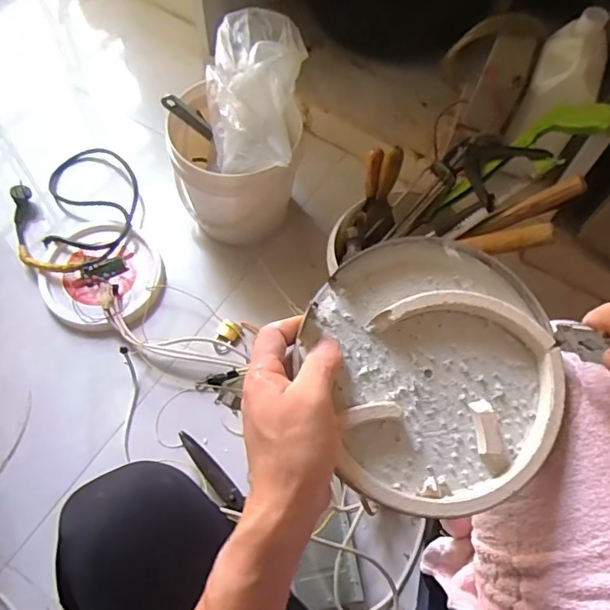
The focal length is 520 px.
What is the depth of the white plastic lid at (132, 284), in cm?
96.6
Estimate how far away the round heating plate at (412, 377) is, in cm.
37.1
